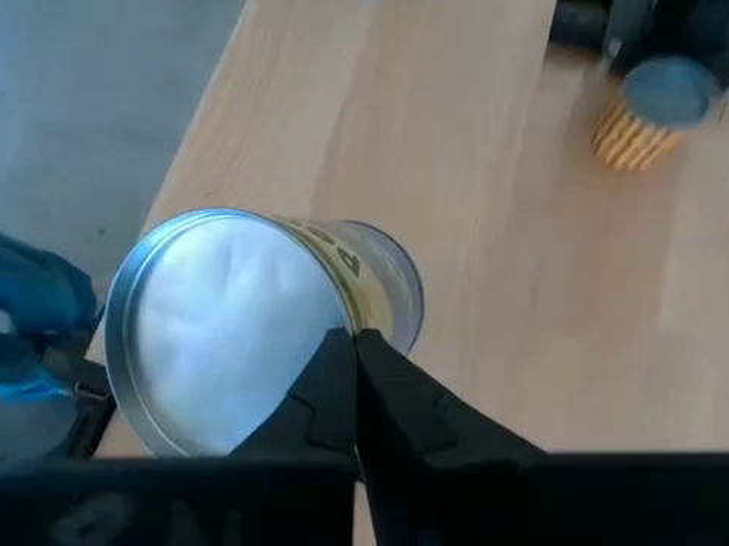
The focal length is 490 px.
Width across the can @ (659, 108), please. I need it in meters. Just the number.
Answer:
0.062
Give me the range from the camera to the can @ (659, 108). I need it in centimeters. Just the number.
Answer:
37.1
